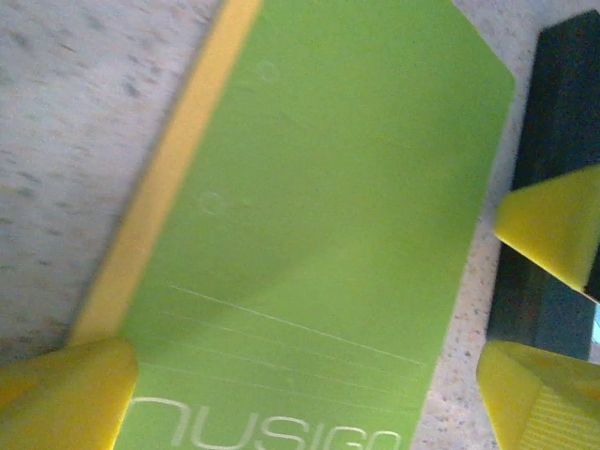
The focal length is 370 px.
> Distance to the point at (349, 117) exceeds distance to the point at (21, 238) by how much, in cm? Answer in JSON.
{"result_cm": 4.9}
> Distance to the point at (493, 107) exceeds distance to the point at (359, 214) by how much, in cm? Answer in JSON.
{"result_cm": 4.7}
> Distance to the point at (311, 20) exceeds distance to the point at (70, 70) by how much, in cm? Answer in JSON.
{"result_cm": 3.5}
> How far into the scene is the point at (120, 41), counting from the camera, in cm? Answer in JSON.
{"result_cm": 10.0}
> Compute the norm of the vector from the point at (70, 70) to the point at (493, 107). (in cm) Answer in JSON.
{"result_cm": 19.0}
